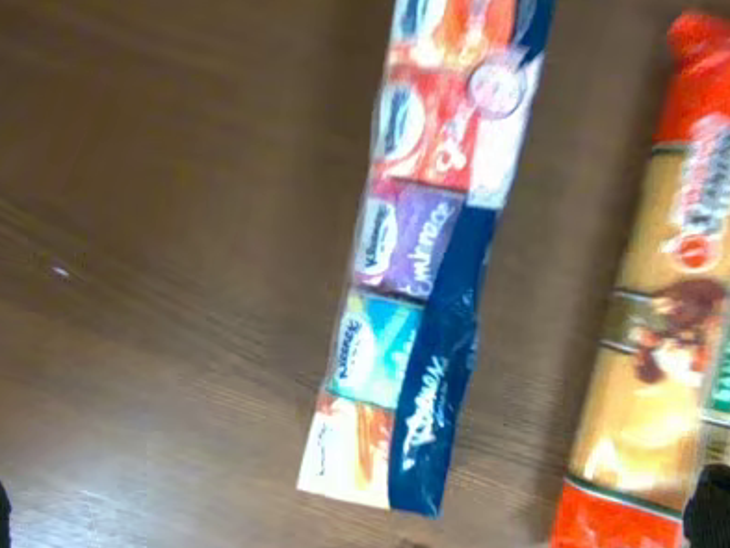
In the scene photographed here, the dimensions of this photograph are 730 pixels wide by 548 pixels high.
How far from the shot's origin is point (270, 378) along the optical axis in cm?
35.5

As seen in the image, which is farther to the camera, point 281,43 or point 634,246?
point 281,43

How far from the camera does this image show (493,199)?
0.278 meters

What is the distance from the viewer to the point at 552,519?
1.103 ft

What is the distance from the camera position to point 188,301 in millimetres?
359

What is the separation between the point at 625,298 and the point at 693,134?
8.6cm

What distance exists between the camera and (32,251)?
0.371 m

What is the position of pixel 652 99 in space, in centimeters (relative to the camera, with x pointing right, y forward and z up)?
(15.4, 31.9, 9.3)

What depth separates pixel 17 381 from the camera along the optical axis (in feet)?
1.235

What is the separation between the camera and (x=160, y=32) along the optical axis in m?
0.354

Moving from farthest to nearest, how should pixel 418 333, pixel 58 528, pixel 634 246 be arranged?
pixel 58 528
pixel 634 246
pixel 418 333

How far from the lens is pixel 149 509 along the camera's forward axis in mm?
369

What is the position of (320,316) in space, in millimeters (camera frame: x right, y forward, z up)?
(-25, 349, -25)

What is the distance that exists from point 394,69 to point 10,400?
12.06 inches

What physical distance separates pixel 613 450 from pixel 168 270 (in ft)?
0.876

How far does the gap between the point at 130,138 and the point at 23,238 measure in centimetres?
9.2

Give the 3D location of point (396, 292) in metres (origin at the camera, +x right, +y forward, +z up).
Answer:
(0.015, 0.283, -0.009)

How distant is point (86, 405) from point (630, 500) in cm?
31.6

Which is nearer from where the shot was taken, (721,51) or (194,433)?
(721,51)

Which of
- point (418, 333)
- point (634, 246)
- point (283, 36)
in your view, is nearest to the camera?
point (418, 333)

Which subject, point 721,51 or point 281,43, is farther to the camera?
point 281,43

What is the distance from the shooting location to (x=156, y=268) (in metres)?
0.361

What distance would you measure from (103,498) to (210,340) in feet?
0.403
